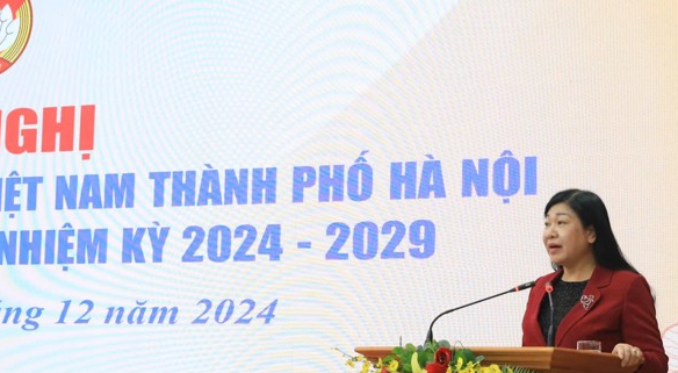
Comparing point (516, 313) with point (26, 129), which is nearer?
point (516, 313)

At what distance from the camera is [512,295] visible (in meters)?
4.73

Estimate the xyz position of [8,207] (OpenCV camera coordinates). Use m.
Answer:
(-1.51, 0.10, 5.47)

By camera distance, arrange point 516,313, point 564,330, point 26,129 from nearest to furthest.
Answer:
point 564,330, point 516,313, point 26,129

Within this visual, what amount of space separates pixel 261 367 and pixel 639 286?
2.10 m

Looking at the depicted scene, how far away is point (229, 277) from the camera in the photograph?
509cm

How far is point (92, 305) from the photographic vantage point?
207 inches

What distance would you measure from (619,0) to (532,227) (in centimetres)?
98

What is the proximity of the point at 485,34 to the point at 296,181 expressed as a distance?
3.36ft

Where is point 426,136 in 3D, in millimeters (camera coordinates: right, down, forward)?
(368, -209, 4893)

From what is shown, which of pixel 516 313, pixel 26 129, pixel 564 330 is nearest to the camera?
pixel 564 330

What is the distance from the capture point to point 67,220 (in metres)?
5.37

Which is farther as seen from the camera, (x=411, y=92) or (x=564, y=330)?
(x=411, y=92)

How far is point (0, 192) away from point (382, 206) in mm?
1833

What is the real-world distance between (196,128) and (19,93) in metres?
0.94

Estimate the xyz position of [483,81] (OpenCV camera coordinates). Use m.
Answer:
(0.60, -0.43, 4.83)

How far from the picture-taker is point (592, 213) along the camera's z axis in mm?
3661

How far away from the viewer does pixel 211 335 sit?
5.07m

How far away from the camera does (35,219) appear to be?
17.8 ft

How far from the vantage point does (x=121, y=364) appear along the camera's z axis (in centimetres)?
517

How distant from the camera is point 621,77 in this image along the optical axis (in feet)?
15.1

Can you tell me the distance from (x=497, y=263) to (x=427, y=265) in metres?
0.29
